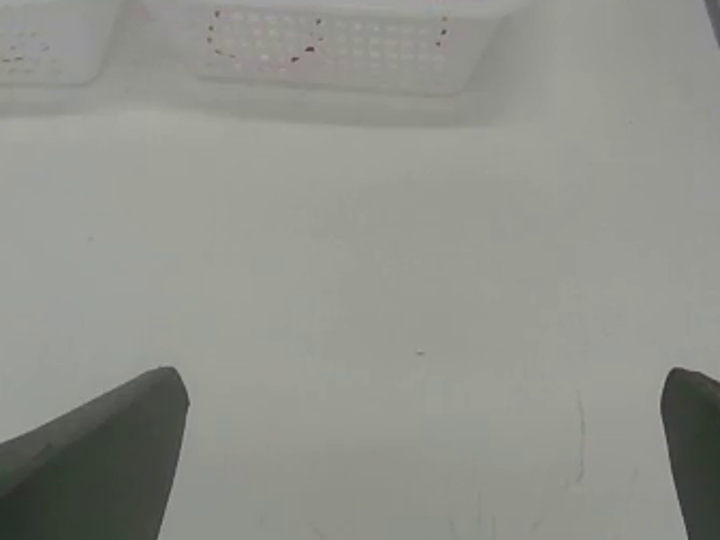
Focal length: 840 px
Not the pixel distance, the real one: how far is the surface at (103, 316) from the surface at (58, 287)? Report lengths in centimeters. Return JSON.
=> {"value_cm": 3.6}
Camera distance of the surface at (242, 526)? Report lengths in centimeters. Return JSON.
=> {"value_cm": 41.1}
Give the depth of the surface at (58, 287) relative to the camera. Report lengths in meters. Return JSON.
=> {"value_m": 0.499}
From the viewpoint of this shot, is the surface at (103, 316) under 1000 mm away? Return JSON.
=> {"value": true}
